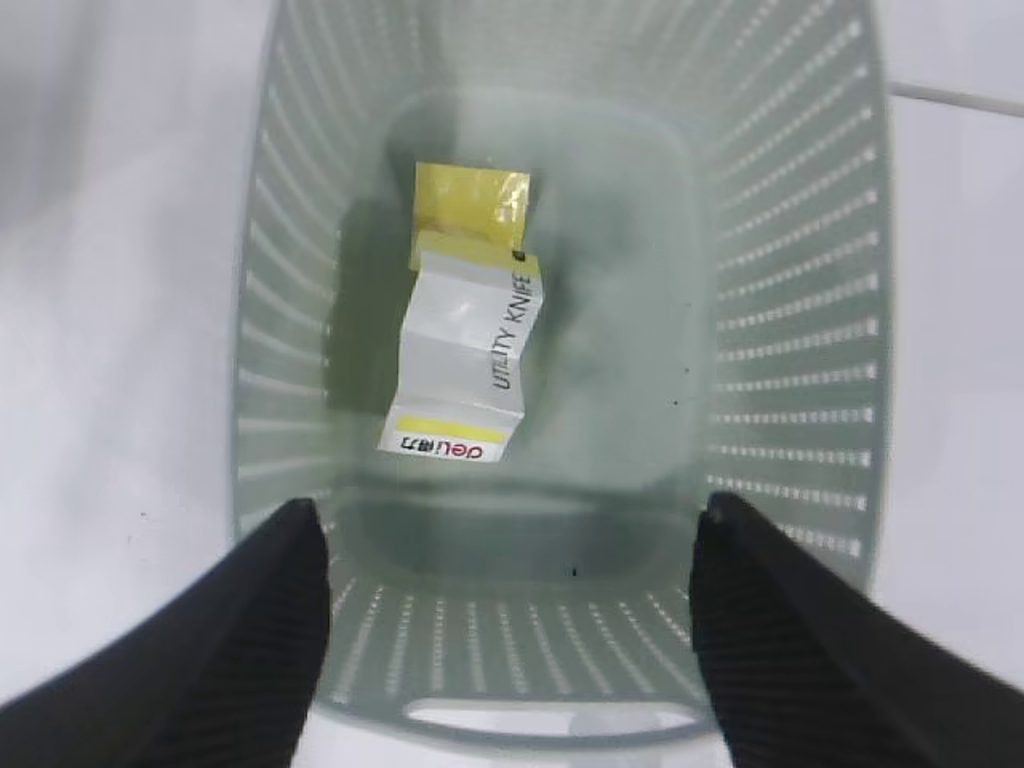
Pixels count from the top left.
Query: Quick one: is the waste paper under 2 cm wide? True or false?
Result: False.
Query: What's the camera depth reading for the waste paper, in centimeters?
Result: 22.8 cm.
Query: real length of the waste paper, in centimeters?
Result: 9.3 cm.
